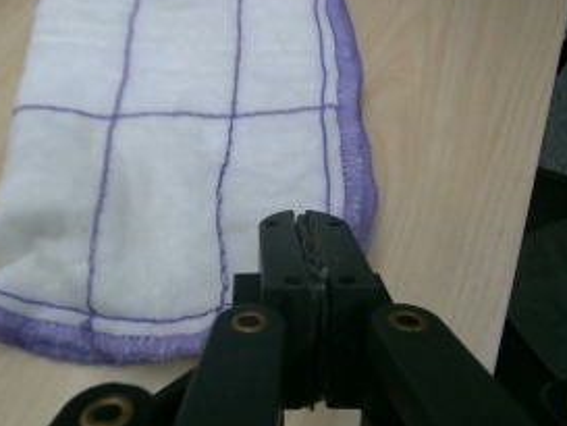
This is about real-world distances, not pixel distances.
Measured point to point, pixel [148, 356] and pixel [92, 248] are 1.7 in apart.
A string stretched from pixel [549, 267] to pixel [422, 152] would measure 5.7 in.
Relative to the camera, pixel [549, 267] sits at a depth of 10.5 in.
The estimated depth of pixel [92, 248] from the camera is 5.9 in.
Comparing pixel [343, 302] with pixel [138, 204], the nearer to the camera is pixel [343, 302].
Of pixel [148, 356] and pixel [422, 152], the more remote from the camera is pixel [422, 152].
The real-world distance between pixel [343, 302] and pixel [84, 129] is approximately 5.5 in.
